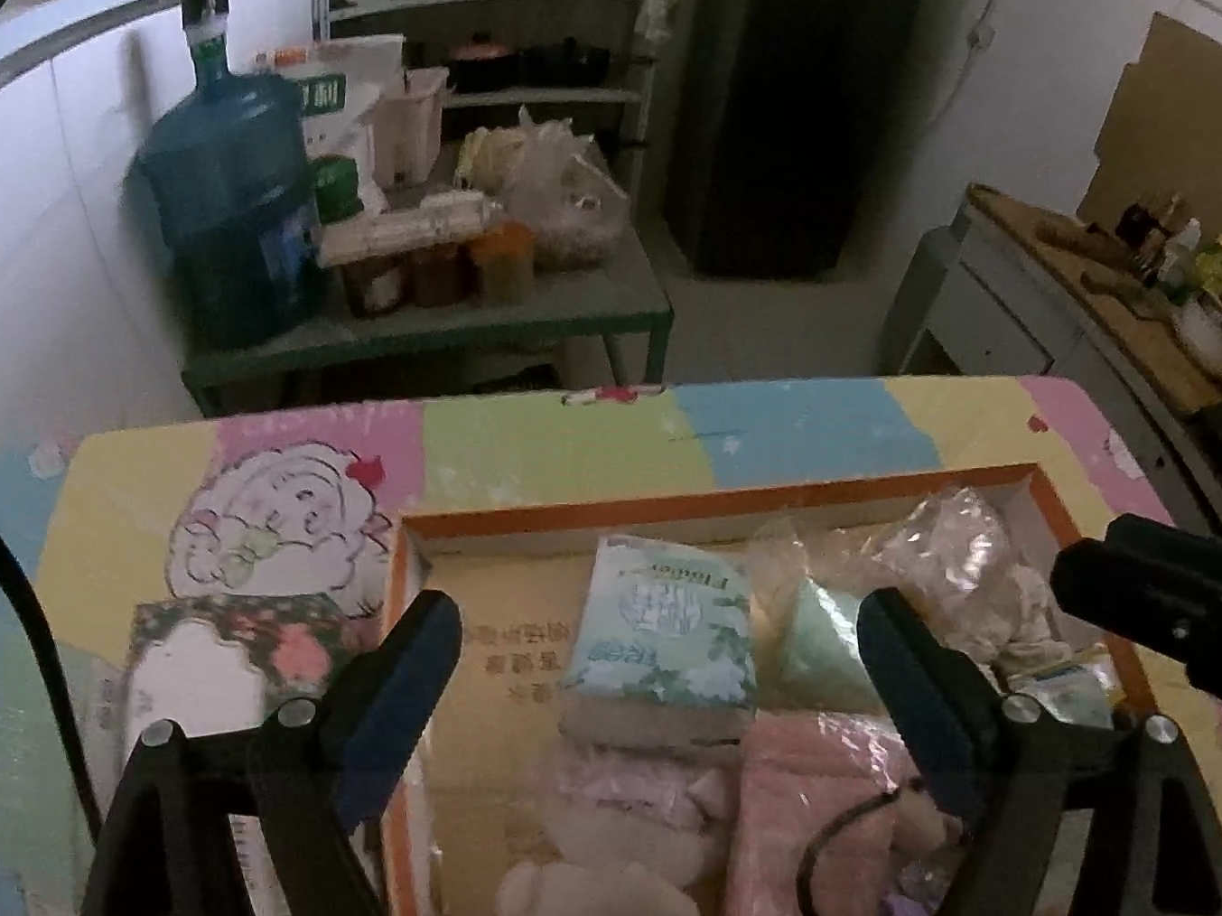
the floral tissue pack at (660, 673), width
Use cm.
Approximately 4.9cm
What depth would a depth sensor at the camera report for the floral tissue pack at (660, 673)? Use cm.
Approximately 13.8cm
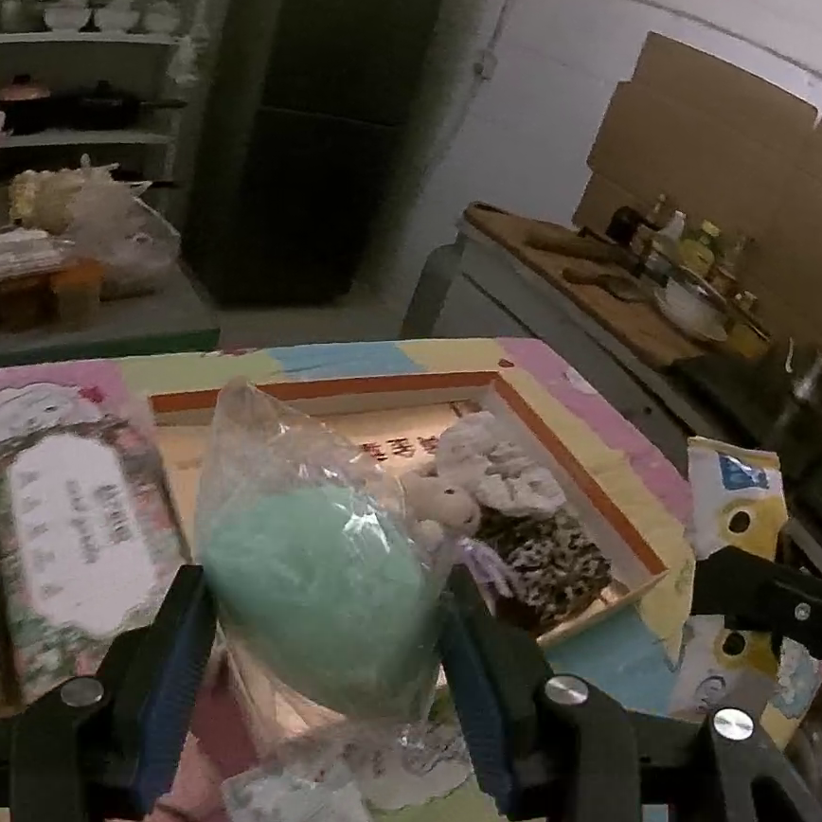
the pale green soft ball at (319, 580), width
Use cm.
Approximately 3.6cm
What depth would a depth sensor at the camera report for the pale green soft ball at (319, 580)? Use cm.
Approximately 9.8cm
